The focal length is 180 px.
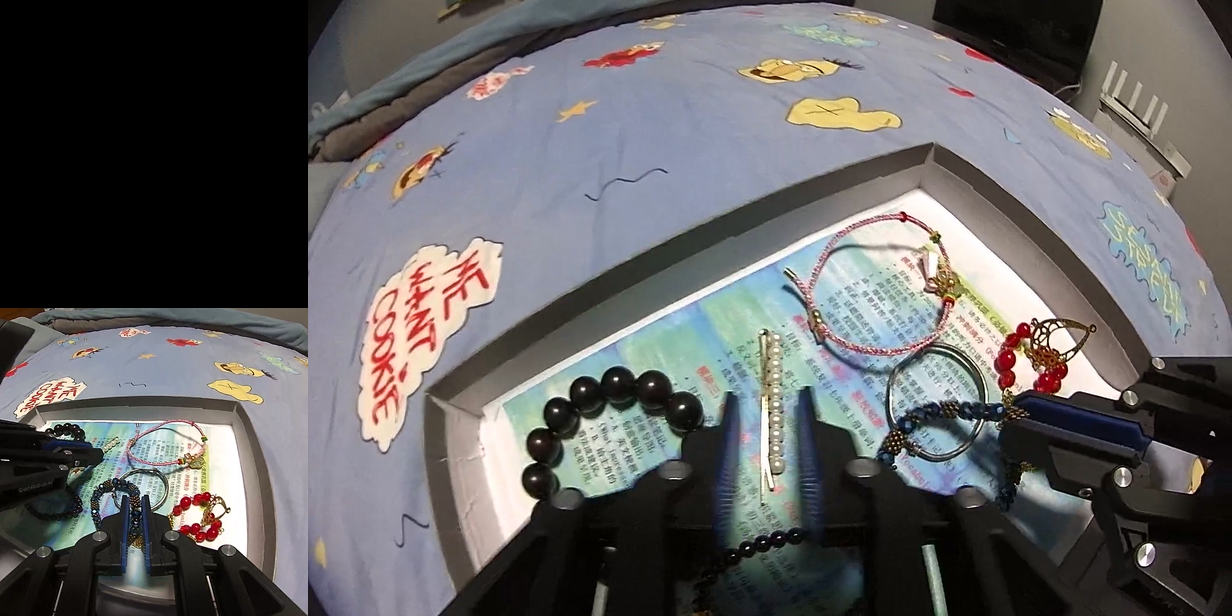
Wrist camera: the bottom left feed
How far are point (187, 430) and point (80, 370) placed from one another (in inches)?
13.44

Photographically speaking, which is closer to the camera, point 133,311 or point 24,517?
point 24,517

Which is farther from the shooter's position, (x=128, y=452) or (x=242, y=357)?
(x=242, y=357)

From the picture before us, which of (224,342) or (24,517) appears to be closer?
(24,517)

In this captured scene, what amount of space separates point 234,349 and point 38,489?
649mm

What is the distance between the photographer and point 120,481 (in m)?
0.164

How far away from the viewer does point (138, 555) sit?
118 mm

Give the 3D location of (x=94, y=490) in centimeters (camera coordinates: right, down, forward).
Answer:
(-5.4, 2.7, 15.9)

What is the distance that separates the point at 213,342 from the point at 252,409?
0.468 meters

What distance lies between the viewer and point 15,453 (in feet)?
0.295

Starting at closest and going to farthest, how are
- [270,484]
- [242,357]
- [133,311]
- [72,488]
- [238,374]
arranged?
[270,484] → [72,488] → [238,374] → [242,357] → [133,311]

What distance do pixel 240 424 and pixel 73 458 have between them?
16.9 centimetres

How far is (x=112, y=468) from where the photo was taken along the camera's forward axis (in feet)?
0.582

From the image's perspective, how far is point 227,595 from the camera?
1.89 inches

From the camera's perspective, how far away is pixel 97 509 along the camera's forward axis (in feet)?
0.485

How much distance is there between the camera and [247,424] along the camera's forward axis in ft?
0.531

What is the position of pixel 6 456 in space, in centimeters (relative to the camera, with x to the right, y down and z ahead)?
(-9.2, -0.3, 8.5)

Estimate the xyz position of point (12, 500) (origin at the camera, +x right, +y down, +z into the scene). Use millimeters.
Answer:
(-75, 22, 73)

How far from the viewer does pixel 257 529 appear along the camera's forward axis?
0.362 feet

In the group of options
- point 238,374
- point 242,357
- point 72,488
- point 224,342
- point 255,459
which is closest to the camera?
point 255,459

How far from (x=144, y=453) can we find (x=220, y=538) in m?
0.112

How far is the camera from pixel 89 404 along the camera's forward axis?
0.718 feet

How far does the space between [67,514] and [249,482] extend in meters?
0.163
